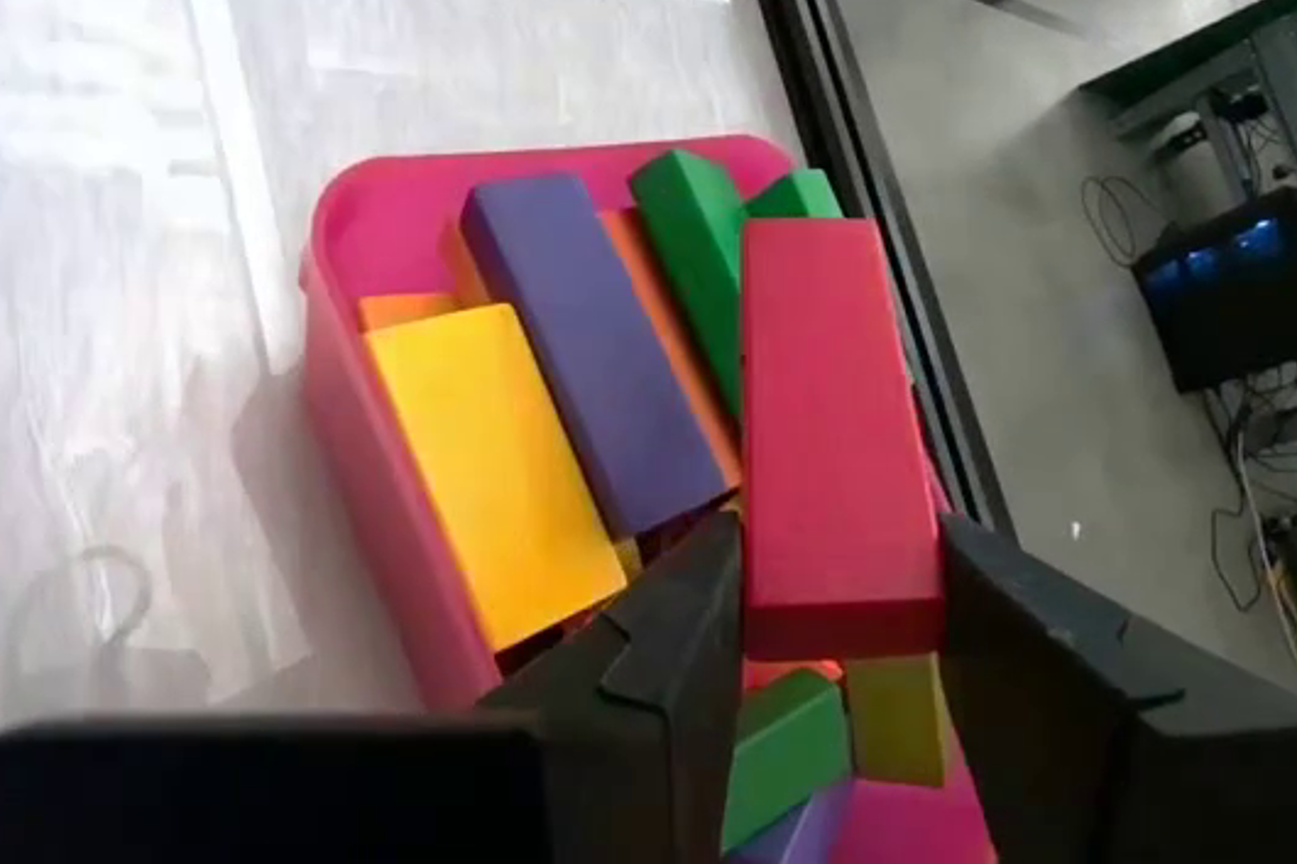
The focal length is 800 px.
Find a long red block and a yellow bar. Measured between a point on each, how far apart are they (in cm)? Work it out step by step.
Long red block: pixel (843, 591), depth ≈ 9.3 cm
Yellow bar: pixel (458, 365), depth ≈ 14.6 cm
Offset across the image ≈ 7.1 cm
Depth offset = 14.6 − 9.3 = 5.3 cm
Straight-line distance = √(offset across the image² + depth offset²) = √(7.1² + 5.3²) = 8.9 cm
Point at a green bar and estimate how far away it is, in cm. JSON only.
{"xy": [794, 752], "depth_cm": 17.9}
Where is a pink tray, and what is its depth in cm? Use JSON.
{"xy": [387, 206], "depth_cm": 15.0}
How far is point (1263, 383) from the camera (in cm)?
237.9
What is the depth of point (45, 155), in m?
0.170
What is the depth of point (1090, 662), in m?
0.065
